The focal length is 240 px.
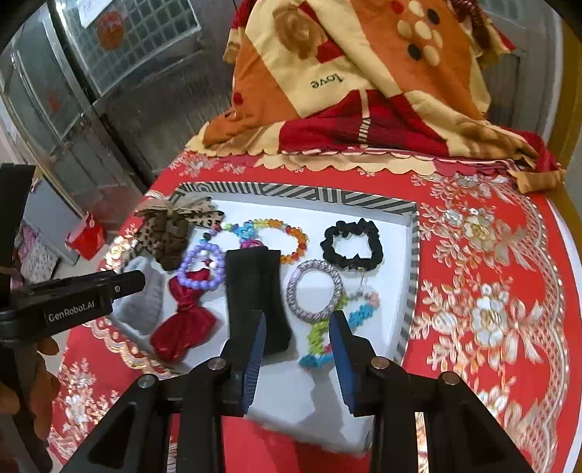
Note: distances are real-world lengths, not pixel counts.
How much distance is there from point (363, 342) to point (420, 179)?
10.76 inches

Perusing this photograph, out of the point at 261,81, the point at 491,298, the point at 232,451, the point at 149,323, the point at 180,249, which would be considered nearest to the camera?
the point at 232,451

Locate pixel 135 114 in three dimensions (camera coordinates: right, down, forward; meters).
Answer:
(-0.648, -0.530, 0.749)

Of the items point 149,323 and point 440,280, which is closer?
point 440,280

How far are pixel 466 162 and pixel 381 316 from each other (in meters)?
0.286

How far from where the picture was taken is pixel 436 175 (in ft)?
0.937

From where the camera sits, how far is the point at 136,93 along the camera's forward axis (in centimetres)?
65.6

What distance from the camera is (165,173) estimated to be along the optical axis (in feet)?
1.455

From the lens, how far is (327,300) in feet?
0.692

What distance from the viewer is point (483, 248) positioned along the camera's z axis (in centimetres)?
20.3

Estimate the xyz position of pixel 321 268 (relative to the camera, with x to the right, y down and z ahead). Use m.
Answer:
(0.030, 0.032, 0.232)

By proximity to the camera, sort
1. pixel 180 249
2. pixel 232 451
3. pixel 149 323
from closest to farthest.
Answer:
1. pixel 232 451
2. pixel 149 323
3. pixel 180 249

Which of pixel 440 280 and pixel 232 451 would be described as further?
pixel 440 280

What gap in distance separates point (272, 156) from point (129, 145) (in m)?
0.985

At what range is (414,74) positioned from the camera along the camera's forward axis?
0.994ft

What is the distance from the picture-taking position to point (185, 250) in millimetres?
293

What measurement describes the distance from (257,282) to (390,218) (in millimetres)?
155

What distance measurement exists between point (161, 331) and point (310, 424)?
6.71 inches

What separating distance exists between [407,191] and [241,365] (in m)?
0.283

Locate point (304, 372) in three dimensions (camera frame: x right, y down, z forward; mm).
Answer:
(11, 112, 175)

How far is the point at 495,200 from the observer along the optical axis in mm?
237

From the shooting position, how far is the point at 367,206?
0.246 meters

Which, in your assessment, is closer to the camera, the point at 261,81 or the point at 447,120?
the point at 447,120
